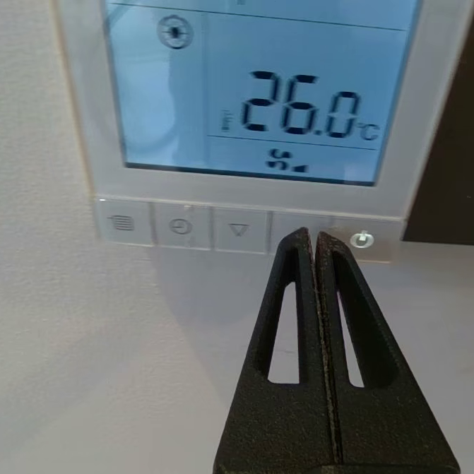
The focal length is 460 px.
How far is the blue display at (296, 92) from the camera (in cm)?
10.3
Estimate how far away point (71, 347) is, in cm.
18.0
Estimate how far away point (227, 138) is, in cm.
11.1
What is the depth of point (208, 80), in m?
0.102
